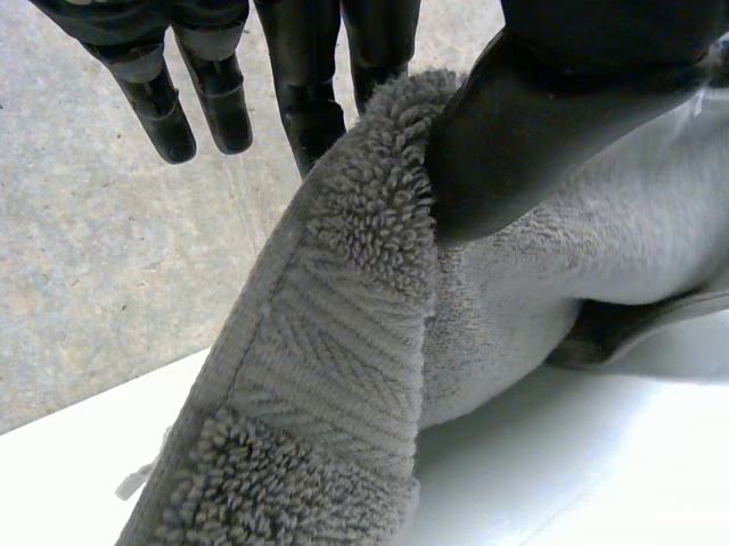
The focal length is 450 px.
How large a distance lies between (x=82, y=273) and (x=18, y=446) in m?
0.215

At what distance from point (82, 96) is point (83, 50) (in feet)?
0.184

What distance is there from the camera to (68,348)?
1.914 ft

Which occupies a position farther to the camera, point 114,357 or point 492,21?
point 492,21

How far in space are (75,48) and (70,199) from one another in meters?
0.188

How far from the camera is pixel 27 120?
0.539 metres

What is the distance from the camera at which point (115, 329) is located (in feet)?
1.995

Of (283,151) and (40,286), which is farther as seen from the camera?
(283,151)

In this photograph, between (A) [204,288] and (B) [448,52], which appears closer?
(A) [204,288]

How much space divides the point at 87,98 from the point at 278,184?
270 mm

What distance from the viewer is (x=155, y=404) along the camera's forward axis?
0.523 m

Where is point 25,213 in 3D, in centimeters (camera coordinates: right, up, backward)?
(-42.0, 7.9, -54.8)

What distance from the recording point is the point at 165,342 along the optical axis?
25.24 inches

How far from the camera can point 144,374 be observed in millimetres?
629

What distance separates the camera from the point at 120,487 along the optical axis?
37.3 centimetres

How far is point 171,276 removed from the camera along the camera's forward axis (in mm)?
636

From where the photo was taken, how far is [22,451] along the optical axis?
49.7cm

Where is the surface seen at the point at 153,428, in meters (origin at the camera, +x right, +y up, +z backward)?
(-0.221, -0.158, -0.463)

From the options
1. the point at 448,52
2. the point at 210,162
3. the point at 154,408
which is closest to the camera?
the point at 154,408

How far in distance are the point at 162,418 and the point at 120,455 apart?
0.196 ft

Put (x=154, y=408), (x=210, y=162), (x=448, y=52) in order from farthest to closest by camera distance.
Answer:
(x=448, y=52)
(x=210, y=162)
(x=154, y=408)

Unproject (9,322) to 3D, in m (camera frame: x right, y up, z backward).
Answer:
(-0.442, -0.057, -0.550)

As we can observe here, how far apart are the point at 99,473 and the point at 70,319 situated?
0.260 m
